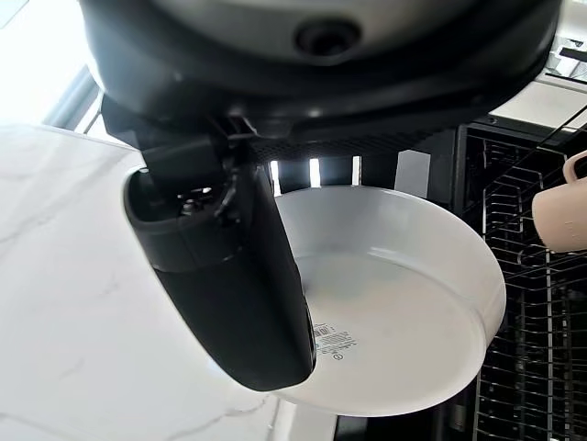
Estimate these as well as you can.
Input: Say which is more distant from the camera: the spot at pixel (393, 73) or the spot at pixel (549, 413). Answer in a sentence.
Output: That would be the spot at pixel (549, 413).
Input: Camera distance of the spot at pixel (386, 350) (centimetres)? Answer in a sentence.
Output: The spot at pixel (386, 350) sits about 16 cm away.
Input: Is the spot at pixel (43, 320) more in the foreground than the spot at pixel (488, 313)? (Y/N)
Output: N
Input: depth check: the spot at pixel (570, 414) vs the spot at pixel (548, 51), which is farther
Answer in a sentence.
Output: My answer is the spot at pixel (570, 414).
Input: How far from the spot at pixel (548, 51) is the spot at pixel (386, 350) (centimetres)? Tell me briefly.
Output: Estimated: 15 cm.
